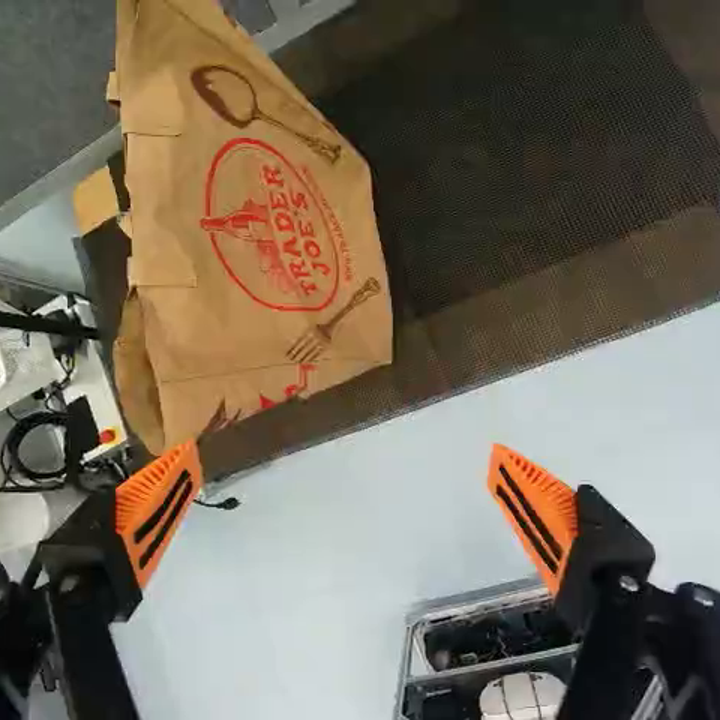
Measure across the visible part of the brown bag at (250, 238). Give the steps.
Actual size: about 33.0 cm
Opposite edges: (247, 36), (254, 411)
Apparent size = sqrt((254 - 247)^2 + (411 - 36)^2) = 375 px
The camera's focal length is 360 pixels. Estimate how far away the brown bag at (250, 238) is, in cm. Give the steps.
Depth = focal length * actual size / apparent size = 360 * 33.0 / 375 = 31.7 cm
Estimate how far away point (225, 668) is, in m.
1.287
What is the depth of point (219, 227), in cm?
32.1
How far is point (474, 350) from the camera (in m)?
0.496
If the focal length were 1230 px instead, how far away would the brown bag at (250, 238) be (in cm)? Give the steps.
Depth = focal length * actual size / apparent size = 1230 * 33.0 / 375 = 108.2 cm
